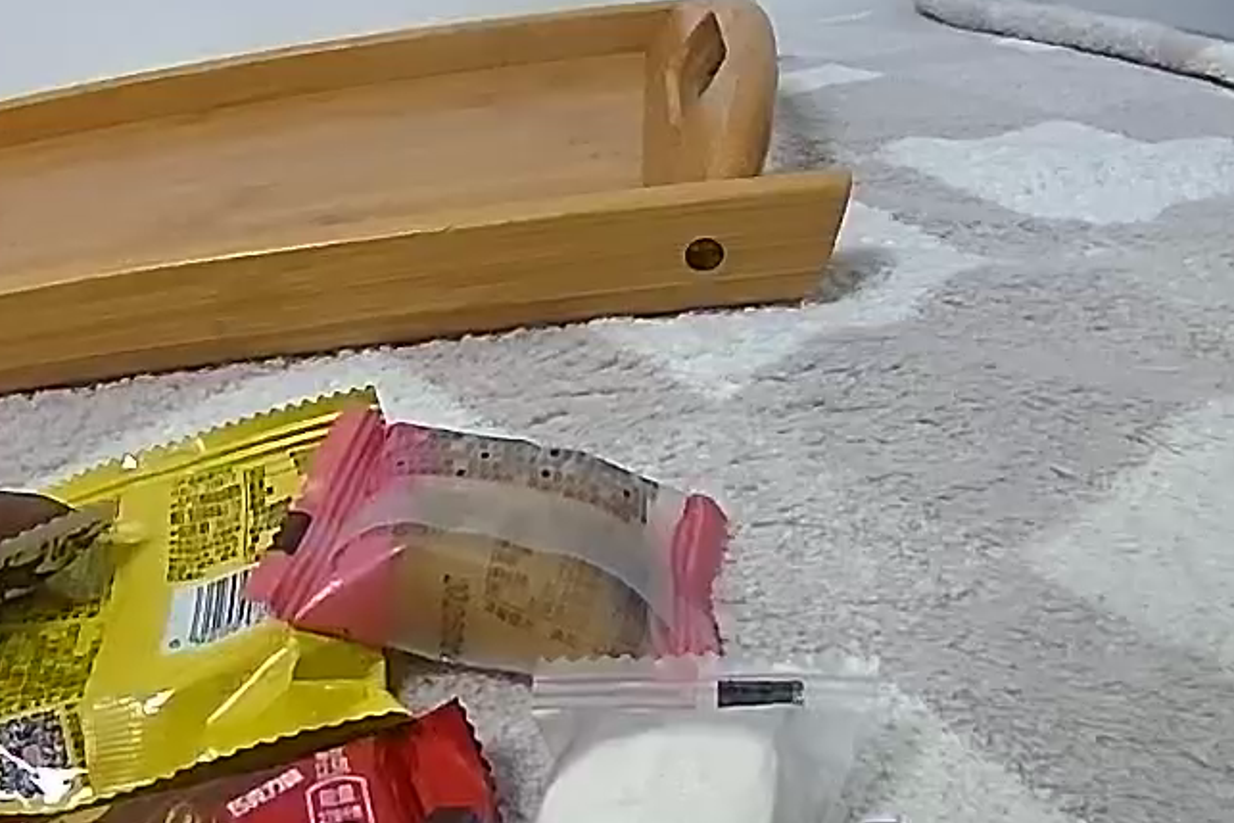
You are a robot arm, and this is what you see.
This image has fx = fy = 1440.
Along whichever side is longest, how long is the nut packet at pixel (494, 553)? Roughly 64 millimeters.
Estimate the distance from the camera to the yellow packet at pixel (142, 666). Roughly 199 millimeters.
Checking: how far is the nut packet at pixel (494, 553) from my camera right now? Roughly 202 millimeters.
